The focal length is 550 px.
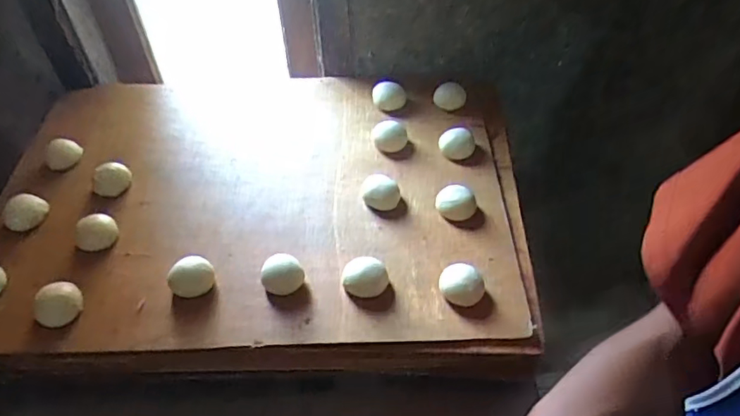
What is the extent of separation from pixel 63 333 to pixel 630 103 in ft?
2.954

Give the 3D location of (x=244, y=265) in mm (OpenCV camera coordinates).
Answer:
(-135, 62, 588)

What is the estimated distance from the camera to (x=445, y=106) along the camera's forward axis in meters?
0.777

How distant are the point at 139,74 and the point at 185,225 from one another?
0.431 m

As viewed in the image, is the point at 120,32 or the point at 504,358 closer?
the point at 504,358

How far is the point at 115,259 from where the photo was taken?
60.2 centimetres

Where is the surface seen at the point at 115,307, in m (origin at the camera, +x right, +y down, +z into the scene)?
(-0.261, 0.102, 0.562)

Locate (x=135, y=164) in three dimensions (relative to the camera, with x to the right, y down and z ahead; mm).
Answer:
(-300, -55, 701)

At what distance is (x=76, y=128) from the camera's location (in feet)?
2.392

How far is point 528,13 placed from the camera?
892mm

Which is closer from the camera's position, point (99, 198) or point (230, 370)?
point (230, 370)

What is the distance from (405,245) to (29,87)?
26.28 inches

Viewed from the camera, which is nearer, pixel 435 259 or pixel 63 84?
pixel 435 259

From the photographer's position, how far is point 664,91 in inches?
36.81

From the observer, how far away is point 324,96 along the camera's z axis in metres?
0.816

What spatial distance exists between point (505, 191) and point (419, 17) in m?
0.316

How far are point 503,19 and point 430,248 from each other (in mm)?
469

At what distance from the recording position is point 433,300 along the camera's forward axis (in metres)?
0.551

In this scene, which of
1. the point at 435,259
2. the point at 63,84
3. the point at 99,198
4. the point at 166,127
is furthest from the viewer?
the point at 63,84

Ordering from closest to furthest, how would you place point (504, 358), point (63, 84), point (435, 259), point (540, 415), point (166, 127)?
point (540, 415)
point (504, 358)
point (435, 259)
point (166, 127)
point (63, 84)

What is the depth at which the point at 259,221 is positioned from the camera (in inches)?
25.05

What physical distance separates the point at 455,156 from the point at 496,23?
31.6 centimetres

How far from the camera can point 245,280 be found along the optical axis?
1.873 ft
